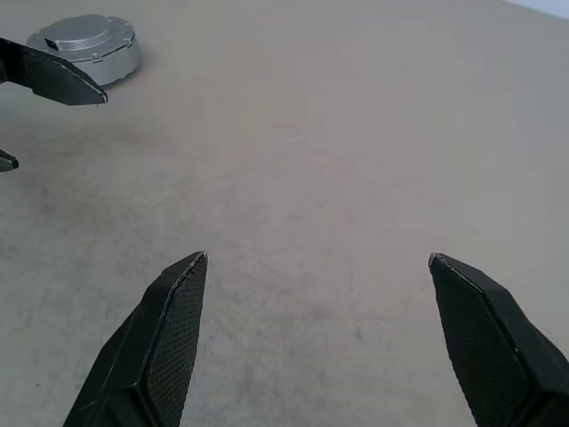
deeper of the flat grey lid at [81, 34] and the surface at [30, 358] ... the flat grey lid at [81, 34]
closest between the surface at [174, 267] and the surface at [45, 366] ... the surface at [174, 267]
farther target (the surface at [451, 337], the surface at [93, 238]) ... the surface at [93, 238]
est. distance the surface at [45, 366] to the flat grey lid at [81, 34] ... 271 millimeters
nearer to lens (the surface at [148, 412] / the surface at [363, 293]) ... the surface at [148, 412]
